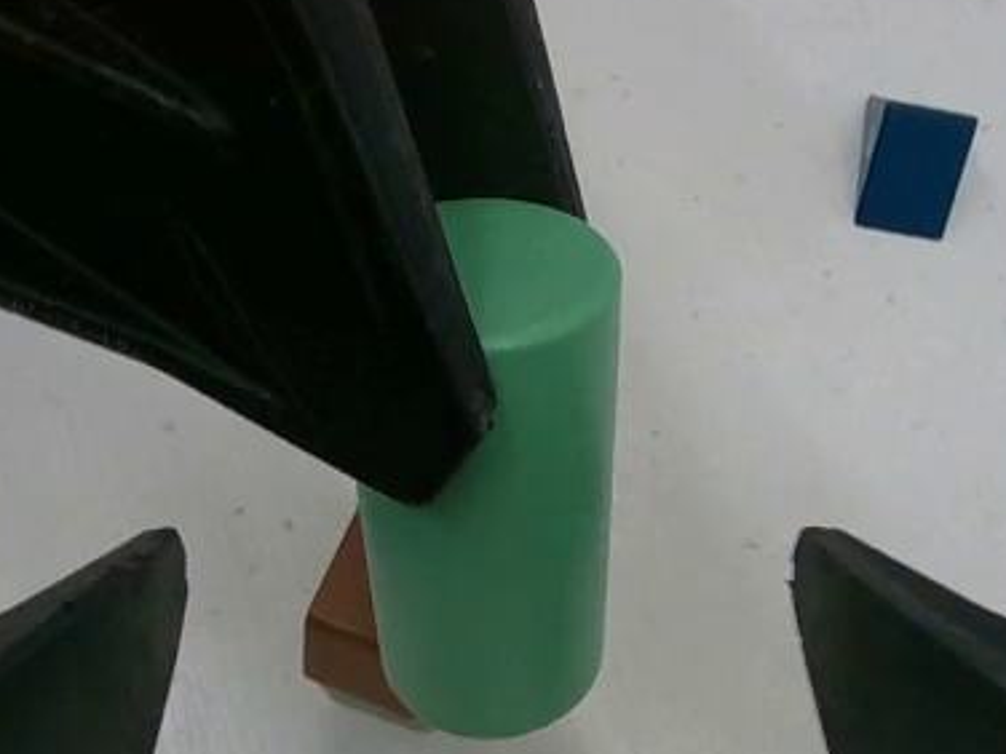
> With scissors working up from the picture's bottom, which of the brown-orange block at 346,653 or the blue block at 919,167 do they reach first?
The brown-orange block
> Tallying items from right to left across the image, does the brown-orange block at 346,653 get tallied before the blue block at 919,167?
No
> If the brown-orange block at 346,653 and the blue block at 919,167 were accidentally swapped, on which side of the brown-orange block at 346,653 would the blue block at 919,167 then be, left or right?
Left
